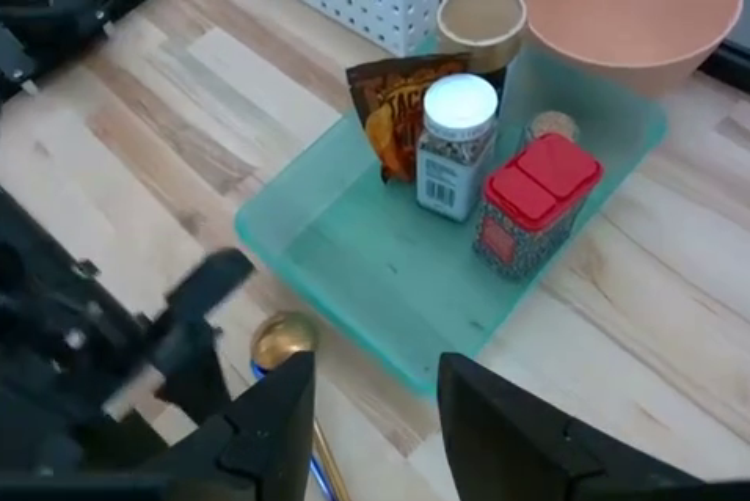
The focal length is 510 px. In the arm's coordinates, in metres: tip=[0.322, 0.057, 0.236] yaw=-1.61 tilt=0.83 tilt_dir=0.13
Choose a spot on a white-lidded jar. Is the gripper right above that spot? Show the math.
White-lidded jar: pixel (460, 99)
Going straight down, the gripper lands at: (418, 483)
Error right in the image ≈ 0.044 m
Error up in the image ≈ 0.212 m
Image right, in the arm's axes = (cos(yaw), sin(yaw)) = (cos(-1.61), sin(-1.61)) = (-0.039, -0.999)
Image up, in the arm's axes = (-sin(yaw), cos(yaw)) = (0.999, -0.039)
Move = error right * image right + error up * image up = 0.044 * (-0.039, -0.999) + 0.212 * (0.999, -0.039) = (0.210, -0.052) m
New position = tip + move = (0.322, 0.057) + (0.210, -0.052) = (0.532, 0.005) m
Length of the move = sqrt(0.210^2 + (-0.052)^2) = 0.216 m
Lined up (within 0.02 m)? 0.216 >= 0.02, so no
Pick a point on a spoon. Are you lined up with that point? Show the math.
Spoon: pixel (286, 336)
Going straight down, the gripper lands at: (418, 483)
Error right in the image ≈ -0.089 m
Error up in the image ≈ 0.102 m
Image right, in the arm's axes = (cos(yaw), sin(yaw)) = (cos(-1.61), sin(-1.61)) = (-0.039, -0.999)
Image up, in the arm's axes = (-sin(yaw), cos(yaw)) = (0.999, -0.039)
Move = error right * image right + error up * image up = -0.089 * (-0.039, -0.999) + 0.102 * (0.999, -0.039) = (0.105, 0.085) m
New position = tip + move = (0.322, 0.057) + (0.105, 0.085) = (0.427, 0.142) m
Length of the move = sqrt(0.105^2 + 0.085^2) = 0.135 m
Lined up (within 0.02 m)? 0.135 >= 0.02, so no
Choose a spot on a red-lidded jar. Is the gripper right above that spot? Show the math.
Red-lidded jar: pixel (537, 190)
Going straight down, the gripper lands at: (418, 483)
Error right in the image ≈ 0.085 m
Error up in the image ≈ 0.158 m
Image right, in the arm's axes = (cos(yaw), sin(yaw)) = (cos(-1.61), sin(-1.61)) = (-0.039, -0.999)
Image up, in the arm's axes = (-sin(yaw), cos(yaw)) = (0.999, -0.039)
Move = error right * image right + error up * image up = 0.085 * (-0.039, -0.999) + 0.158 * (0.999, -0.039) = (0.155, -0.091) m
New position = tip + move = (0.322, 0.057) + (0.155, -0.091) = (0.477, -0.034) m
Length of the move = sqrt(0.155^2 + (-0.091)^2) = 0.180 m
Lined up (within 0.02 m)? 0.180 >= 0.02, so no
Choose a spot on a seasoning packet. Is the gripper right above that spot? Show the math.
Seasoning packet: pixel (389, 80)
Going straight down, the gripper lands at: (418, 483)
Error right in the image ≈ 0.002 m
Error up in the image ≈ 0.237 m
Image right, in the arm's axes = (cos(yaw), sin(yaw)) = (cos(-1.61), sin(-1.61)) = (-0.039, -0.999)
Image up, in the arm's axes = (-sin(yaw), cos(yaw)) = (0.999, -0.039)
Move = error right * image right + error up * image up = 0.002 * (-0.039, -0.999) + 0.237 * (0.999, -0.039) = (0.237, -0.011) m
New position = tip + move = (0.322, 0.057) + (0.237, -0.011) = (0.559, 0.046) m
Length of the move = sqrt(0.237^2 + (-0.011)^2) = 0.237 m
Lined up (within 0.02 m)? 0.237 >= 0.02, so no
